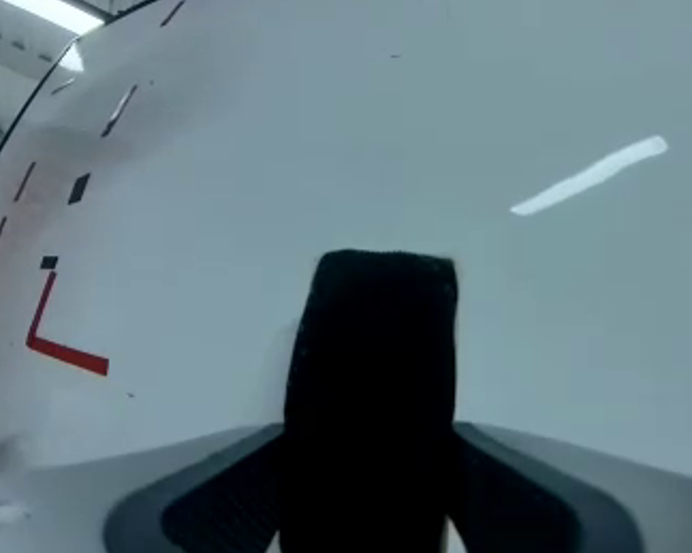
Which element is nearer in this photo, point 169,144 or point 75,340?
point 75,340

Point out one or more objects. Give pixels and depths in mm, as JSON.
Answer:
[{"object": "whiteboard", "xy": [601, 299], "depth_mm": 119}]

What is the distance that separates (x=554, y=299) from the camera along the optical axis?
0.412ft

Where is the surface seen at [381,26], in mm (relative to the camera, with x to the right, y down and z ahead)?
(26, -199, 215)

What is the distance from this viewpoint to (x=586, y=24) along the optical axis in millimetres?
173

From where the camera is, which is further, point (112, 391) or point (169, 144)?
point (169, 144)

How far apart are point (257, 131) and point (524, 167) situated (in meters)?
0.17

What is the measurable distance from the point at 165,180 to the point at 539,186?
239 millimetres

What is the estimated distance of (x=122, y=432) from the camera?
0.16 metres

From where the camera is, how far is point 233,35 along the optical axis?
26.4cm

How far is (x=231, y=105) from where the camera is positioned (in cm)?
22.1

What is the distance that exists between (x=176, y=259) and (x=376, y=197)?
0.408 feet

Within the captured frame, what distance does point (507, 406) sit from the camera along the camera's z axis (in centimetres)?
11.7

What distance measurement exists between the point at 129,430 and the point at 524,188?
250 millimetres

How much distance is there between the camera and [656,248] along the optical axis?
11.8cm

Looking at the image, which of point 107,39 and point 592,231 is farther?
point 107,39

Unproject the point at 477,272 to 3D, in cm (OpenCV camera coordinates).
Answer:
(5.9, -0.2, 13.8)

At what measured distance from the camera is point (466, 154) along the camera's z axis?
15.9cm
